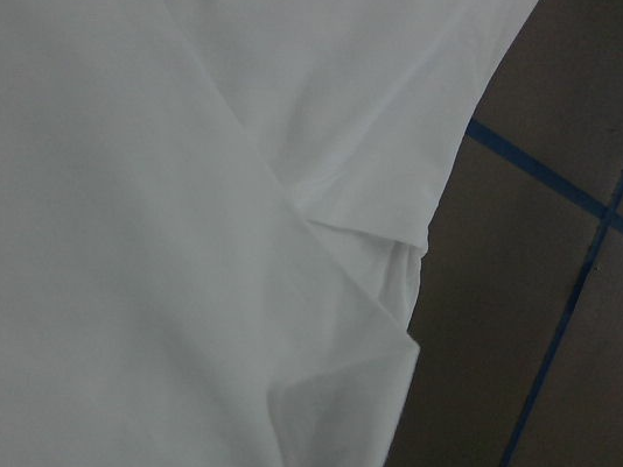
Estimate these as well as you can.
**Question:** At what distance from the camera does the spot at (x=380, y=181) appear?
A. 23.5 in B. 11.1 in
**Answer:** B. 11.1 in

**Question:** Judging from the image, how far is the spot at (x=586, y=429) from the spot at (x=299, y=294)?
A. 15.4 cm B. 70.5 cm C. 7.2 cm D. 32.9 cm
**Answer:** D. 32.9 cm

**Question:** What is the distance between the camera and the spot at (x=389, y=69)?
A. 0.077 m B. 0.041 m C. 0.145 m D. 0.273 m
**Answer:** D. 0.273 m

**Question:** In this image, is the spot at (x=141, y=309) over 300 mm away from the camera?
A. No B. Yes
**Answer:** A. No

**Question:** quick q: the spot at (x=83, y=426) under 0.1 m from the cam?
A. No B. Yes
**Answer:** A. No

